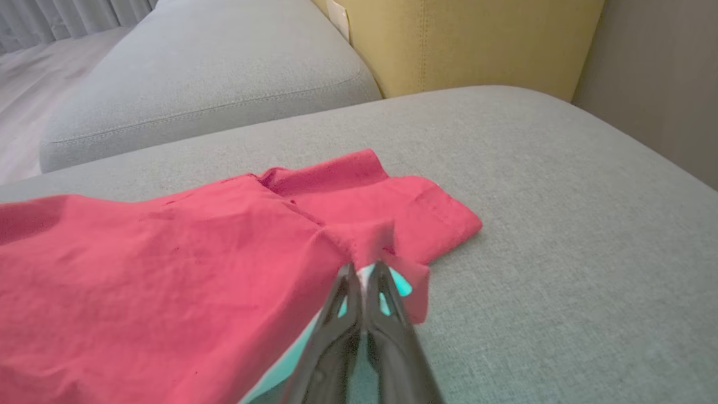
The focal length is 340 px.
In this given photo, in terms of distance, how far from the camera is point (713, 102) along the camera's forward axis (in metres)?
0.43

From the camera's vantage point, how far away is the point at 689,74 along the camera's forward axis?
1.447 ft

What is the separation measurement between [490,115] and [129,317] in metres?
0.33

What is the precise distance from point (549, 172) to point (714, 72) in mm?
358

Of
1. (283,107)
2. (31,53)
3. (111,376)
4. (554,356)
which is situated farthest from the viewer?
(31,53)

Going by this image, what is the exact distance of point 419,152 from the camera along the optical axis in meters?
0.29

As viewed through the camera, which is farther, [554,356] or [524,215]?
[524,215]

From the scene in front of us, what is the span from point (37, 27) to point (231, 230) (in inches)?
159.89

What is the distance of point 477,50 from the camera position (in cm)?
50.2

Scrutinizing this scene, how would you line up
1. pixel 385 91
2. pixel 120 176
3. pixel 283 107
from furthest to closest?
pixel 385 91 > pixel 283 107 > pixel 120 176

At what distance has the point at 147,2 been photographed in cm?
306.4

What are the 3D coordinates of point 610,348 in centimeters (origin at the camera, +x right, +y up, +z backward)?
(11.8, -6.8, -15.0)

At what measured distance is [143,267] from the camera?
0.15 metres

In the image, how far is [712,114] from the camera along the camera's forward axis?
0.45m

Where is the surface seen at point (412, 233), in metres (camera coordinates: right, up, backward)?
(0.031, -0.018, -0.197)

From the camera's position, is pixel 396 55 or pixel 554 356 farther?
pixel 396 55

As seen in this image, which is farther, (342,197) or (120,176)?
(120,176)

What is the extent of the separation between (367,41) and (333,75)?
0.14 meters

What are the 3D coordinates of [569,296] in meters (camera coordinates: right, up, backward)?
(0.110, -0.049, -0.172)

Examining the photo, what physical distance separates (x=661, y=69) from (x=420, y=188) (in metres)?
0.48

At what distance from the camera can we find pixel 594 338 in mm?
154

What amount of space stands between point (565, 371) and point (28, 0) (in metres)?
4.19

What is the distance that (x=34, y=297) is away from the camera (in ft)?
0.45
